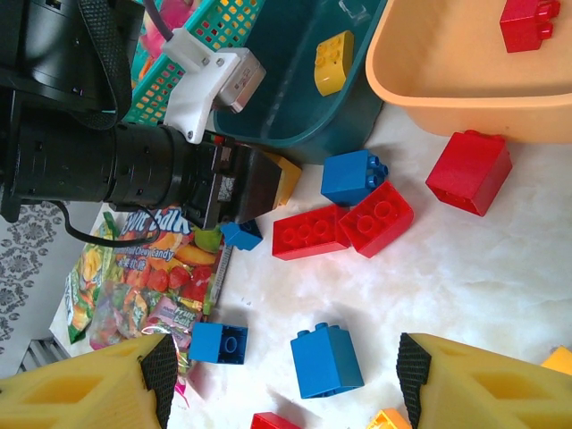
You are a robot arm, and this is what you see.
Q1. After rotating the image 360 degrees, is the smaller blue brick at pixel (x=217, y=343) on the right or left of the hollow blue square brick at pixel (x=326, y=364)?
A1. left

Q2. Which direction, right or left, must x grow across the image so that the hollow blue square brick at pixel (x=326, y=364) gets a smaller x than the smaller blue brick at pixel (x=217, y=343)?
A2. left

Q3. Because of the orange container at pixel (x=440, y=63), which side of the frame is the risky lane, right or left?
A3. right

